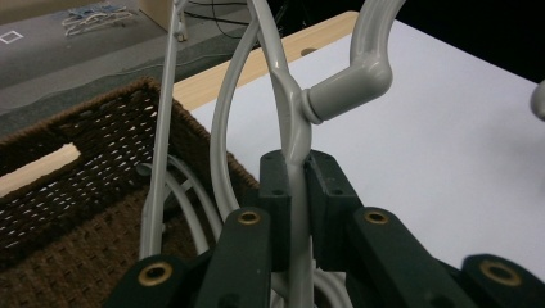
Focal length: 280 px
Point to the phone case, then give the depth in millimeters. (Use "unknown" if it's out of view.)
unknown
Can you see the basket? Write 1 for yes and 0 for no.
1
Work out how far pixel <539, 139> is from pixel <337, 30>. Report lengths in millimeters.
433 mm
